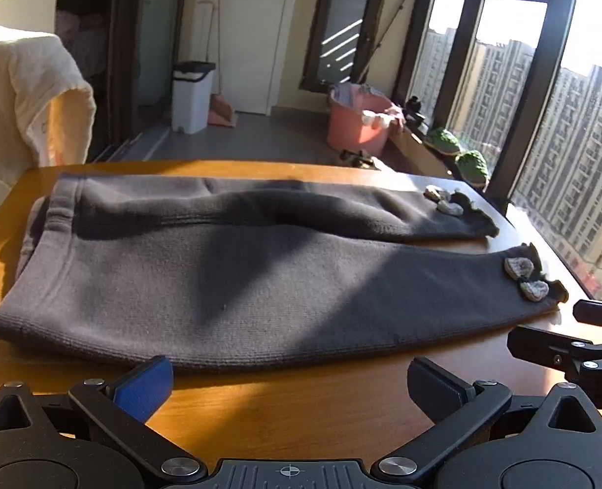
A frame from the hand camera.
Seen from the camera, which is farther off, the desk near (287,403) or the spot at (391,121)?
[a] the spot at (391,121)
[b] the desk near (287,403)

a

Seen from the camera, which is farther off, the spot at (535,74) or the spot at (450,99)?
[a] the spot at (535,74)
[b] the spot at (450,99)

b

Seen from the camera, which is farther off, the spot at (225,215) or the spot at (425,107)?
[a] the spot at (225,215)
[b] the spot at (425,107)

b

